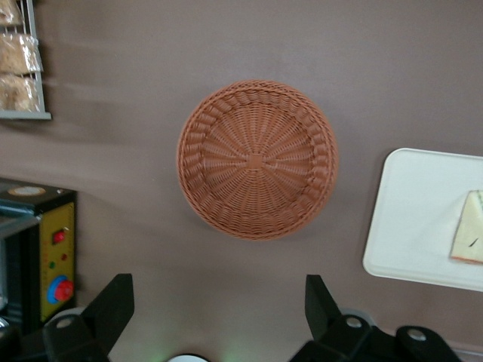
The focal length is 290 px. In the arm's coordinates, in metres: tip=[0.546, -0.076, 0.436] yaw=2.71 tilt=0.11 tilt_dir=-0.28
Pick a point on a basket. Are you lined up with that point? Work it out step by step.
Basket: pixel (256, 158)
Where the gripper would land: (259, 172)
Gap right in the image: about -0.005 m
Gap up in the image: about 0.027 m
Image right, in the arm's axes = (cos(yaw), sin(yaw)) = (cos(2.71), sin(2.71)) = (-0.908, 0.418)
Image up, in the arm's axes = (-sin(yaw), cos(yaw)) = (-0.418, -0.908)
Move = gap right * image right + gap up * image up = -0.005 * (-0.908, 0.418) + 0.027 * (-0.418, -0.908) = (-0.007, -0.027) m
Target = tip + move = (0.546, -0.076) + (-0.007, -0.027) = (0.539, -0.103) m
Distance to move = sqrt((-0.007)^2 + (-0.027)^2) = 0.028 m
Lined up (within 0.02 m)? 0.028 >= 0.02, so no
